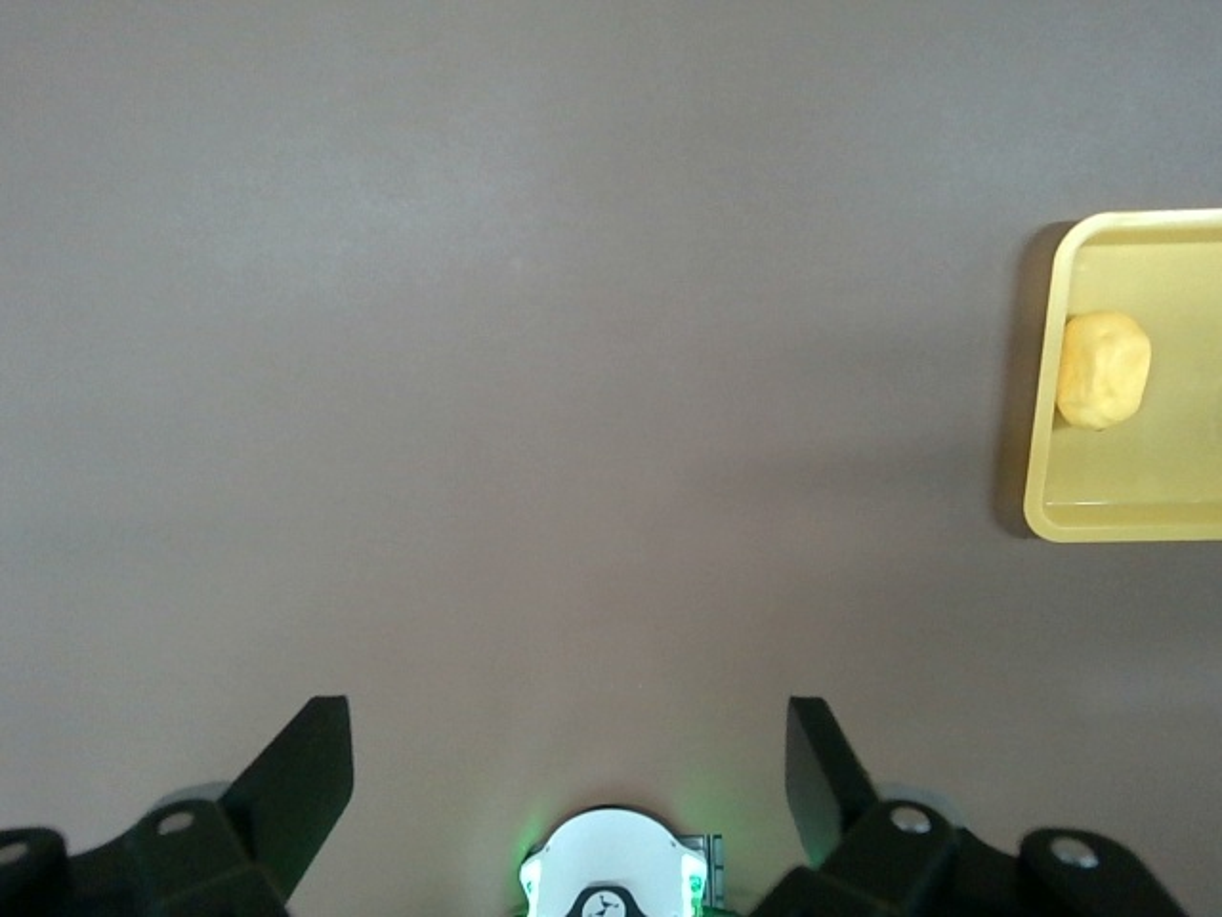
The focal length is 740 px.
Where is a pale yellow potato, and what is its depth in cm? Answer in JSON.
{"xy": [1104, 352], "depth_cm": 56.4}
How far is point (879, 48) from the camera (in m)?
0.54
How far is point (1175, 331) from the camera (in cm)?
58.6
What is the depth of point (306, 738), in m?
0.13
